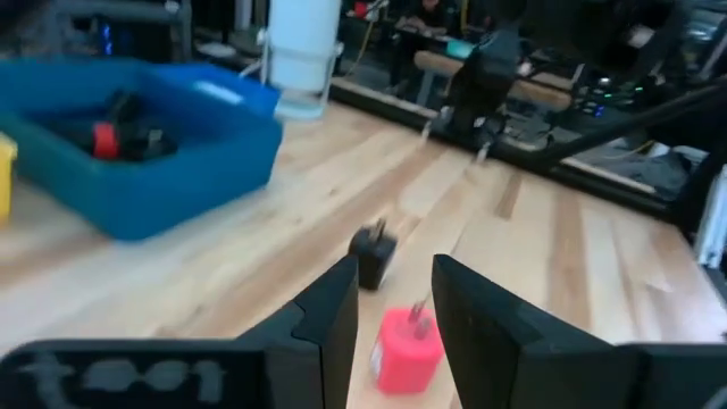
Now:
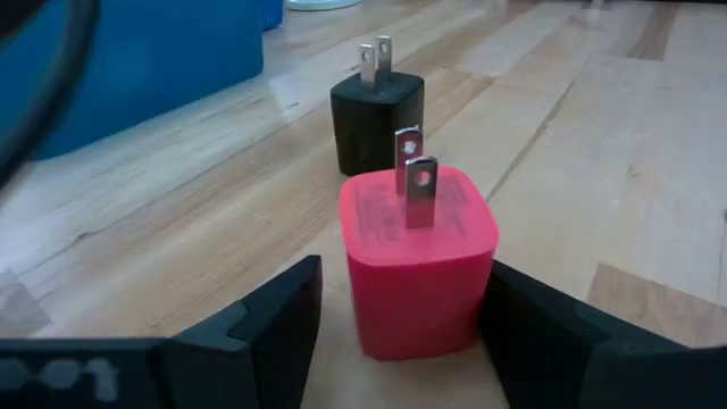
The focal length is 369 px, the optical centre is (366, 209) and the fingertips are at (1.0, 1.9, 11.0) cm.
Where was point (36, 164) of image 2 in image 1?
[127, 245]
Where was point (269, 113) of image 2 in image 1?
[285, 227]
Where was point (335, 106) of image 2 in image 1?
[357, 251]
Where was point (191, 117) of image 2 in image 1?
[229, 220]
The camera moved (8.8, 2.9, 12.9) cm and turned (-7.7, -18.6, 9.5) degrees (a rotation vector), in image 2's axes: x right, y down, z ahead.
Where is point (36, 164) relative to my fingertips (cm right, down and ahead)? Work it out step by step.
Match in image 1: (127, 245)
Lens distortion: small
Without the rotation = (127, 245) rotated by (7.7, 18.6, -9.5) degrees = (276, 218)
Disparity in x = 276 - 36 = 240 px
Pixels from centre = 276 - 366 = -90 px
Depth = (focal length · move right - pixels from centre · move ahead) / disparity = (369 · 8.8 - (-90) · 12.9) / 240 = (3247.2 - (-1161)) / 240 = 4408.2 / 240 = 18.4 cm
Right of the camera ≈ -16.6 cm
Down from the camera ≈ -2.3 cm
Offset = (right, down, depth) - fingertips = (-16.6, -2.3, 18.4) - (1.0, 1.9, 11.0) = (-17.6, -4.2, 7.4) cm
Between the fingers? no
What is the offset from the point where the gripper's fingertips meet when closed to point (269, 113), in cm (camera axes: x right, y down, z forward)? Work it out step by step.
Match in image 1: (285, 227)
Lens distortion: small
Without the rotation = (285, 227) rotated by (7.7, 18.6, -9.5) degrees = (406, 180)
Disparity in x = 406 - 269 = 137 px
Pixels from centre = 406 - 366 = 40 px
Depth = (focal length · move right - pixels from centre · move ahead) / disparity = (369 · 8.8 - 40 · 12.9) / 137 = (3247.2 - 516) / 137 = 2731.2 / 137 = 19.9 cm
Right of the camera = (x - centre x) · depth / focal length = (269 - 366) · 19.9 / 369 = -5.2 cm
Down from the camera = (y - centre y) · depth / focal length = (113 - 209) · 19.9 / 369 = -5.2 cm
Offset = (right, down, depth) - fingertips = (-5.2, -5.2, 19.9) - (1.0, 1.9, 11.0) = (-6.2, -7.1, 8.9) cm
Between the fingers? no
